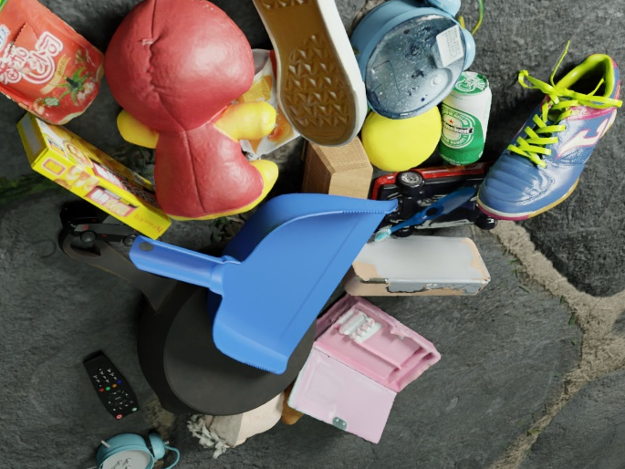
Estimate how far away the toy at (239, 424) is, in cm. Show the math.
Opposite edges: (186, 425), (290, 390)
Real size parallel to the image plane ~ 14.4 cm
Size in the image = sqrt((290 - 186)**2 + (425 - 390)**2) = 110 px
Focal length ~ 840 px
Depth = focal length * real size / size in the image = 840 * 14.4 / 110 = 110.0 cm
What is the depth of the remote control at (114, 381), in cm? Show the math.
Opposite edges: (93, 352), (127, 415)
Real size parallel to the image plane ~ 8.8 cm
Size in the image = sqrt((127 - 93)**2 + (415 - 352)**2) = 72 px
Depth = focal length * real size / size in the image = 840 * 8.8 / 72 = 102.7 cm
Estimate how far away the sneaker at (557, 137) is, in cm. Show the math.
Opposite edges: (588, 56), (530, 218)
Real size parallel to the image plane ~ 19.4 cm
Size in the image = sqrt((588 - 530)**2 + (218 - 56)**2) = 172 px
Depth = focal length * real size / size in the image = 840 * 19.4 / 172 = 94.7 cm
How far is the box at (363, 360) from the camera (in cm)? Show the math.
Opposite edges: (393, 317), (324, 422)
Real size parallel to the image plane ~ 17.6 cm
Size in the image = sqrt((393 - 324)**2 + (422 - 317)**2) = 126 px
Depth = focal length * real size / size in the image = 840 * 17.6 / 126 = 117.3 cm
